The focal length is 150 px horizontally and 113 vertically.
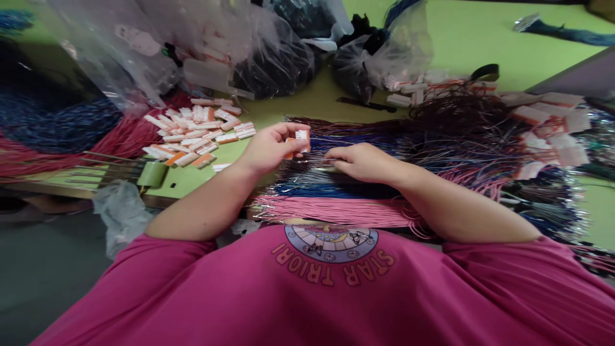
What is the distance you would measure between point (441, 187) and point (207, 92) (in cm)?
53.9

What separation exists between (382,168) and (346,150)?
0.192 feet

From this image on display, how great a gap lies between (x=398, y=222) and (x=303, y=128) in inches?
11.22

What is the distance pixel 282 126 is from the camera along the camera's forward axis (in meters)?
0.231

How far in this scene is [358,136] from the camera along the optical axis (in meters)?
0.340

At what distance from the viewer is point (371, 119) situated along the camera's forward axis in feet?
1.218

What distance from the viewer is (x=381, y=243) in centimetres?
19.4

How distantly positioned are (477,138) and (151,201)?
629mm

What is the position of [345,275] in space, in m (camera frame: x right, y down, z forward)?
(0.039, 0.148, 0.167)

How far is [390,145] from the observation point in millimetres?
330

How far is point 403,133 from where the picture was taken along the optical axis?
32.8 cm

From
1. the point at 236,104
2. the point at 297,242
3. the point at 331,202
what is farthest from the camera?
the point at 236,104

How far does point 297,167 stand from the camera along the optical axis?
1.020 feet

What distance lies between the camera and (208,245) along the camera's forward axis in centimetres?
25.1

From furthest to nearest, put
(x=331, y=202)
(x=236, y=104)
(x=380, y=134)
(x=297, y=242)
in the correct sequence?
(x=236, y=104) → (x=380, y=134) → (x=331, y=202) → (x=297, y=242)

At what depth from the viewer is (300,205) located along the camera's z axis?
0.293 m

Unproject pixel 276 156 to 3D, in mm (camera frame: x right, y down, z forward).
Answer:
(-50, -34, 221)

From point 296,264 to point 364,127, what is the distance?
0.352 meters

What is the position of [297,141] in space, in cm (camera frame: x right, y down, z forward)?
(-2.0, -6.6, 22.9)

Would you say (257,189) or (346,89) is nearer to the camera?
(257,189)

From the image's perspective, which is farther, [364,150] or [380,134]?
[380,134]

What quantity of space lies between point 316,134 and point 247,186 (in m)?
0.210

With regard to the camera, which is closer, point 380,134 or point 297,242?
point 297,242
